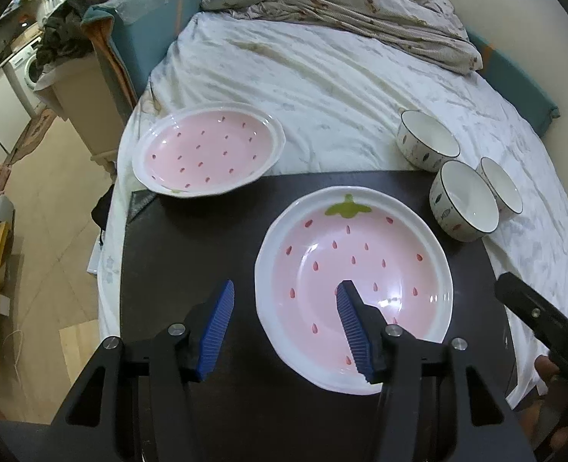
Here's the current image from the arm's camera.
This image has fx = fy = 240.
Query: Compute the depth of pixel 317,409 in camera coordinates. Give it in cm.
Result: around 17.2 cm
Query: Compute the depth of pixel 476,136 in camera coordinates. Give it in cm.
Result: around 37.5 cm
Query: Compute the depth of pixel 402,110 in camera coordinates. Give it in cm.
Result: around 38.4 cm
